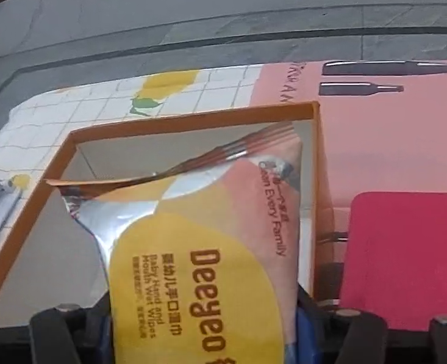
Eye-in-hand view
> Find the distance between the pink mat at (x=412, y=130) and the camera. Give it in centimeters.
I'd say 43.5cm.
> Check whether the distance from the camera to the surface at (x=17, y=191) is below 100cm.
Yep
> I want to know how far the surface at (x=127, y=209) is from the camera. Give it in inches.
Its depth is about 4.5in.
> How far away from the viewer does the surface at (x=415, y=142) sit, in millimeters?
The depth is 424mm.
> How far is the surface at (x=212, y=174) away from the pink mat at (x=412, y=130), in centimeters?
They're about 37.5cm apart.
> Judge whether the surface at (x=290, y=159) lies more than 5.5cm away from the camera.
Yep
